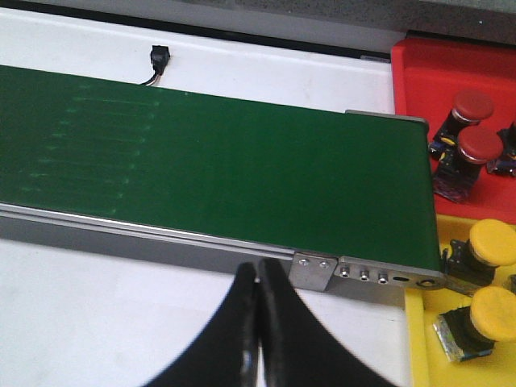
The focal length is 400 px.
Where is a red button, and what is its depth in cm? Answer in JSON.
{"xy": [473, 105], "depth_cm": 37.7}
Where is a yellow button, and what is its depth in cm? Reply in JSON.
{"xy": [492, 237], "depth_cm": 30.0}
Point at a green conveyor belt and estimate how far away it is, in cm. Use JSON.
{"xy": [301, 179], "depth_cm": 33.4}
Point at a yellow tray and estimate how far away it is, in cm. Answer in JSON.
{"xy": [493, 370], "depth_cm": 31.7}
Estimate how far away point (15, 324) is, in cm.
32.8
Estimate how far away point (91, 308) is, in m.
0.338
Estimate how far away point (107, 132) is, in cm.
35.3
